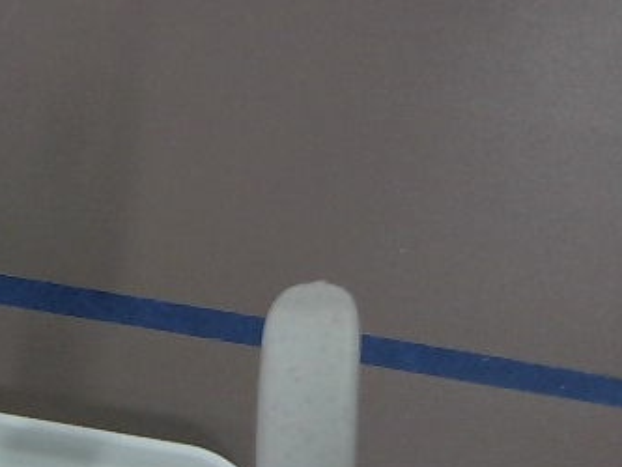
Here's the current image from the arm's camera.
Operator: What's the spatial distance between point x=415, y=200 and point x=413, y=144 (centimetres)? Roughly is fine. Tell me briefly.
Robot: Straight-line distance, point x=415, y=200 to point x=413, y=144: 2 centimetres.
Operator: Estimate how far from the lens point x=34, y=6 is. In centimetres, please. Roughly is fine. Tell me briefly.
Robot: The camera is separated from point x=34, y=6 by 31 centimetres.
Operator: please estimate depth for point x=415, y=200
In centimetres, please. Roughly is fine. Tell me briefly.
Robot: Along the camera's viewing axis, point x=415, y=200 is 31 centimetres out.
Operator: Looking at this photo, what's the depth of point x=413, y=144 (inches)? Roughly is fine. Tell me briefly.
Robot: Measured from the camera, point x=413, y=144 is 12 inches away.
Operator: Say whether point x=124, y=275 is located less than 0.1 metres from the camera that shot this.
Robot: no
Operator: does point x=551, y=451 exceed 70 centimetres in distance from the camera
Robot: no
